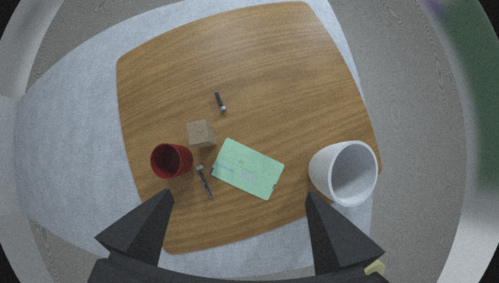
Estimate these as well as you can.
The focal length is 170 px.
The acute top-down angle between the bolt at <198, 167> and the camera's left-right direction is 68°.
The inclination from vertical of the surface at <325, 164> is 1°.
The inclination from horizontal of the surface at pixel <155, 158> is 90°.
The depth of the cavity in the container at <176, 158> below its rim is 4 cm.
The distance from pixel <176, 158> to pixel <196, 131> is 7 cm.
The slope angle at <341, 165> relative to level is 74°.
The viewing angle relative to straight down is 4°.
